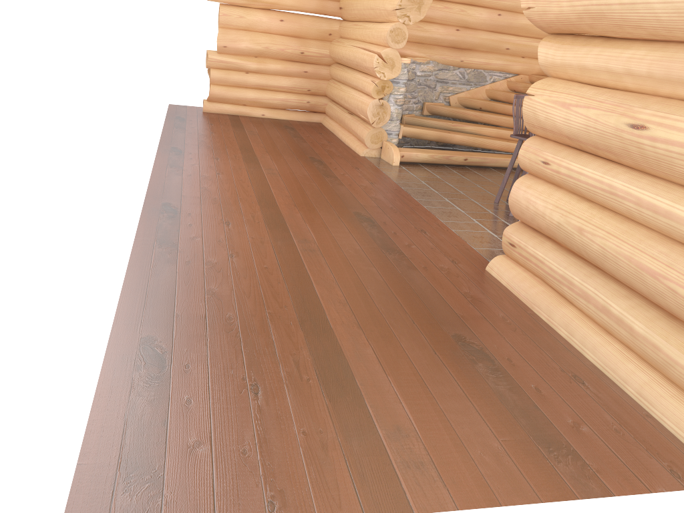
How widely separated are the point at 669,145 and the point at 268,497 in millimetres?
2788

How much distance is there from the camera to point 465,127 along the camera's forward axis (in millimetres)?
9861

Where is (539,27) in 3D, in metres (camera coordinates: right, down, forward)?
(1.58, -1.83, 4.73)

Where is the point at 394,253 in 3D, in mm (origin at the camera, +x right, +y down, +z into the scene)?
(464, -27, 5237)

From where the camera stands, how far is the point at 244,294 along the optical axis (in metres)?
4.08

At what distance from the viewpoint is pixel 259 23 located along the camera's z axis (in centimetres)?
1101

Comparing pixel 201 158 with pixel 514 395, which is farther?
pixel 201 158

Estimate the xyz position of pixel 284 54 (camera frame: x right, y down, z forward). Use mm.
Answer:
(-1084, -3836, 11244)

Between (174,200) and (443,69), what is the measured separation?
6.19 metres

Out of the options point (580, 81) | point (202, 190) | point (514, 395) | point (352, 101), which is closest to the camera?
point (514, 395)

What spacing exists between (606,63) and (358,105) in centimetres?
573

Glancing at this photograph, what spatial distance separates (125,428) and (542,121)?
3.59m

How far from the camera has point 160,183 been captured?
6.42 metres

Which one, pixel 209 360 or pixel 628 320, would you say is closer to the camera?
pixel 209 360

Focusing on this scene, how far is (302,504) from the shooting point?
2.36 metres

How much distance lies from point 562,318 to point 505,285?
2.42 ft

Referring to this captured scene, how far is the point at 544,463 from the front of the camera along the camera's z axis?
278 centimetres

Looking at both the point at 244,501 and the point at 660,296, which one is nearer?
the point at 244,501

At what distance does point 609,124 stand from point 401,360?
200 centimetres

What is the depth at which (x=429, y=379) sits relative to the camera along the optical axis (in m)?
3.36

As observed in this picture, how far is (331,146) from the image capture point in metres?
9.65

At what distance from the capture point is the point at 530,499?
254 centimetres

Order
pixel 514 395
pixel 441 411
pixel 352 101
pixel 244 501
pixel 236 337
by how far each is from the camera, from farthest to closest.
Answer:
pixel 352 101, pixel 236 337, pixel 514 395, pixel 441 411, pixel 244 501
